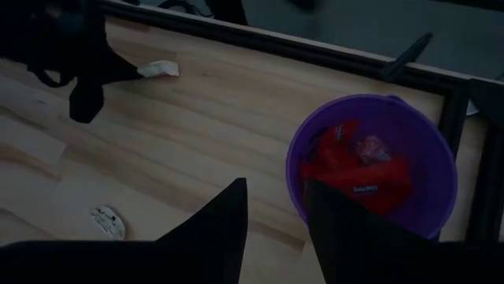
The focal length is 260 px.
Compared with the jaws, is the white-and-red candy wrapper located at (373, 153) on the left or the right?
right
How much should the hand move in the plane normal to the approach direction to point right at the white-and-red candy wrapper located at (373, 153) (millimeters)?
right: 129 mm / down: 60 mm
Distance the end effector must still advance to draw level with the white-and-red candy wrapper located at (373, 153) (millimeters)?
roughly 182 mm
